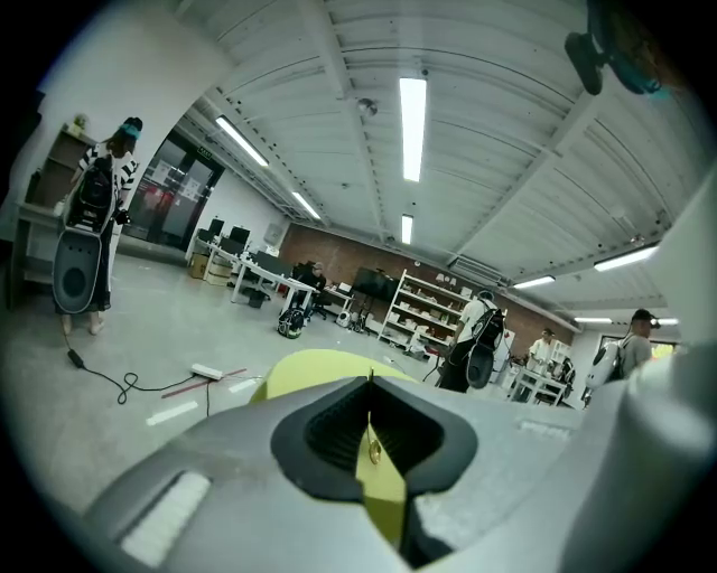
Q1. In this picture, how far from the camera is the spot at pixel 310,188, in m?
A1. Looks like 3.591 metres.

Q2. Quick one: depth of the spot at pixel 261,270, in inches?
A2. Roughly 90.2 inches from the viewpoint.

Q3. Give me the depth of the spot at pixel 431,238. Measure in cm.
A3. Estimated at 374.6 centimetres.

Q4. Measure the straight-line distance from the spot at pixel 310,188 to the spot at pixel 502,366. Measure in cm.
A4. That's roughly 660.2 centimetres.

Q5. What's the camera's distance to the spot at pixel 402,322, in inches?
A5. Roughly 160.0 inches.

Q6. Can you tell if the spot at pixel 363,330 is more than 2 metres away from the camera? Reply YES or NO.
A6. YES.

